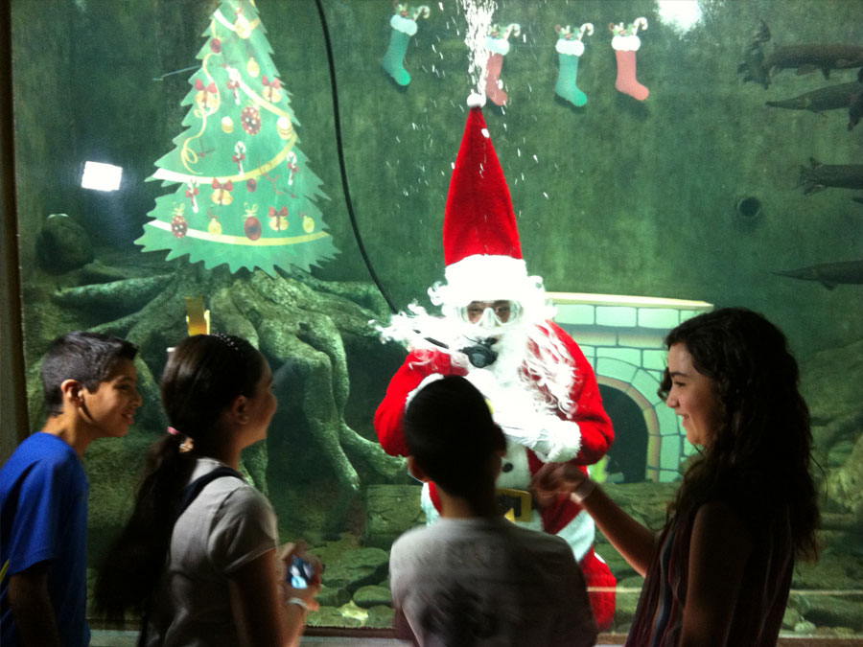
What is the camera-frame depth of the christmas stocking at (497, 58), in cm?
306.1
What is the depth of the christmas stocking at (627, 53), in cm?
308.8
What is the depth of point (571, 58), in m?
3.072
